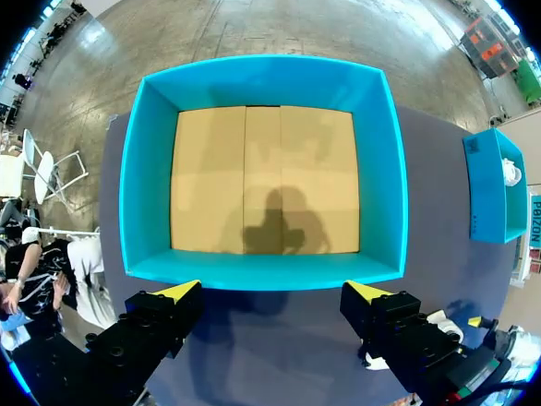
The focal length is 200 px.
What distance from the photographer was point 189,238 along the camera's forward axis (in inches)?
13.31

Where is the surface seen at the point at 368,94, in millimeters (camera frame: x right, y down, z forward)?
(162, -182, 258)

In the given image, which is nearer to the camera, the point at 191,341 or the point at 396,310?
the point at 396,310

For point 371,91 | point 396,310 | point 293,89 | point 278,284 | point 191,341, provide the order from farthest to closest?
point 191,341 → point 293,89 → point 371,91 → point 278,284 → point 396,310

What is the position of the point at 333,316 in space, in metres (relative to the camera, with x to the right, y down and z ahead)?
(0.128, 0.230, 0.333)

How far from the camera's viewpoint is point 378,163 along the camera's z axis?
0.266 meters

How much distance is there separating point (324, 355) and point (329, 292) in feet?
0.562

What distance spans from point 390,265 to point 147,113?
0.427 metres

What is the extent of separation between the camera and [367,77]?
223mm

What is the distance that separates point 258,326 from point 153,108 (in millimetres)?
447

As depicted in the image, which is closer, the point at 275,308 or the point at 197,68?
the point at 197,68

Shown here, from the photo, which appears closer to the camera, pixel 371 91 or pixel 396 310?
pixel 396 310

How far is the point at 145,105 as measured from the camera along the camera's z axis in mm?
233

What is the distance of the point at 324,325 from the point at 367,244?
0.624 ft

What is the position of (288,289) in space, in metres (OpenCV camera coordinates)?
(0.020, 0.096, 0.202)

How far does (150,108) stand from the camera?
0.807 ft

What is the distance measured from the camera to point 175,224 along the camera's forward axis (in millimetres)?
339

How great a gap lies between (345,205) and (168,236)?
336 millimetres

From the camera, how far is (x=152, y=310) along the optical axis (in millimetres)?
63

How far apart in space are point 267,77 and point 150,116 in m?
0.197

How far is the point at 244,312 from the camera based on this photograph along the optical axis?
335mm

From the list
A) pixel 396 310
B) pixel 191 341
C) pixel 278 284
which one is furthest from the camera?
pixel 191 341

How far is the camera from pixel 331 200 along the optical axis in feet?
1.109
